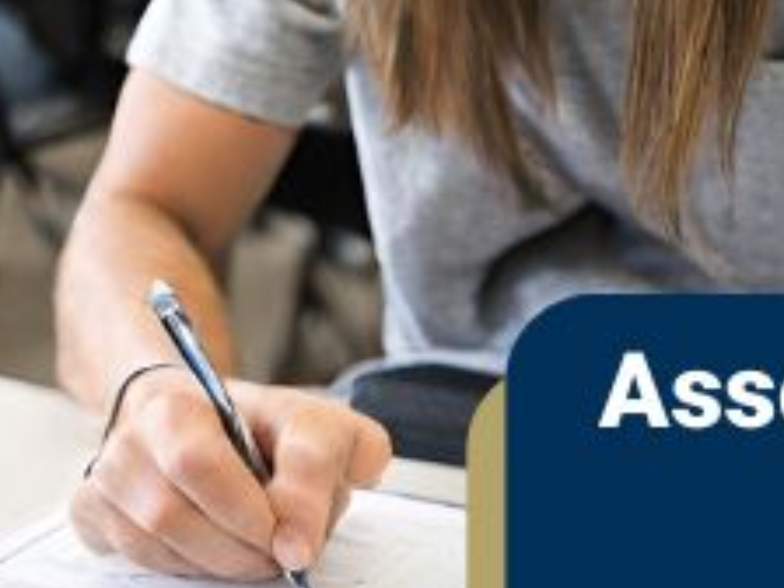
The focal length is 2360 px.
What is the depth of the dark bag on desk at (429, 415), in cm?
137.3
